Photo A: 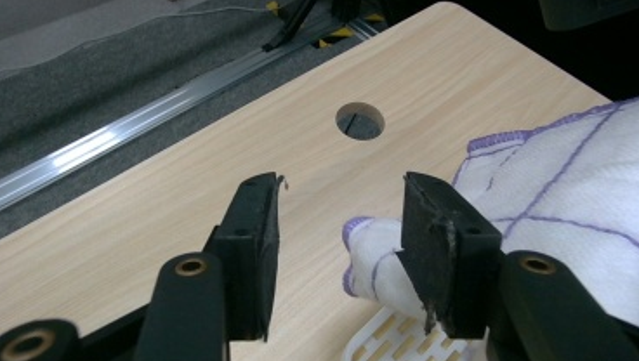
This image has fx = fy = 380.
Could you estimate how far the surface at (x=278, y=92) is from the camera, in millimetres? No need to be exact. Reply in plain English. The depth is 389 millimetres.
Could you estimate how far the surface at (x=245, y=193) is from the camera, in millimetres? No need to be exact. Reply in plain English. About 92 millimetres from the camera.
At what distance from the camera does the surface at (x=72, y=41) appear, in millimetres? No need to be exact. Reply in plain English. 1255 millimetres from the camera.
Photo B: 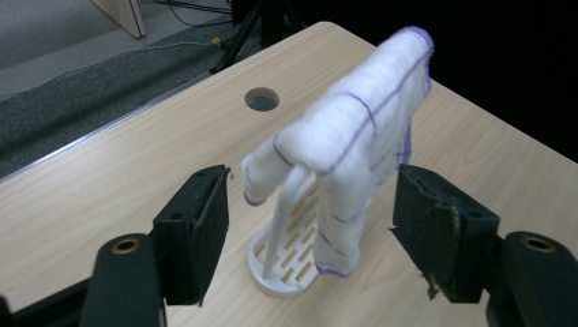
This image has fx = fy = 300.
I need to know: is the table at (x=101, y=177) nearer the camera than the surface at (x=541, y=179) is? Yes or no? Yes
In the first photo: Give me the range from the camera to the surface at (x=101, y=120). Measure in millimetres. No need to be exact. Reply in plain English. It's 1093 millimetres away.
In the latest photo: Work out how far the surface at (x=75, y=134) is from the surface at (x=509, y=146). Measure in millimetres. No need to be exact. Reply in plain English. That's roughly 1290 millimetres.
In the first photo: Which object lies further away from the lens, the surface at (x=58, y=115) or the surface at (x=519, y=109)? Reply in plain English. The surface at (x=58, y=115) is the more distant one.
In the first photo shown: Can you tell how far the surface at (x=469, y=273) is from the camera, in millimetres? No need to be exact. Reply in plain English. Roughly 74 millimetres from the viewpoint.
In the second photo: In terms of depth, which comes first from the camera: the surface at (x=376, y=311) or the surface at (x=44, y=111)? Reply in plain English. Closer: the surface at (x=376, y=311)
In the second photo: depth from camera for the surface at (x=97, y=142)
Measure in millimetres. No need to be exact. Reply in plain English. Depth: 349 millimetres.
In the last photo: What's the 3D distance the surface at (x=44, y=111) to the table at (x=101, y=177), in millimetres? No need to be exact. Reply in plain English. 1110 millimetres or so.
